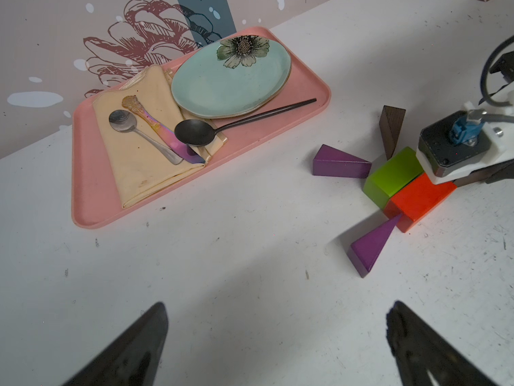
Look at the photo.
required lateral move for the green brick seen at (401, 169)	Right
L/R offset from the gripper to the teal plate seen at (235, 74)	0.07 meters to the left
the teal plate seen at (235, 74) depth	0.39 meters
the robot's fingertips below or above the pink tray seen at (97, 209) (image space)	Below
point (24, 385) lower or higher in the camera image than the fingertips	Lower
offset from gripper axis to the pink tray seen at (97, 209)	0.23 meters to the left and 0.08 meters down
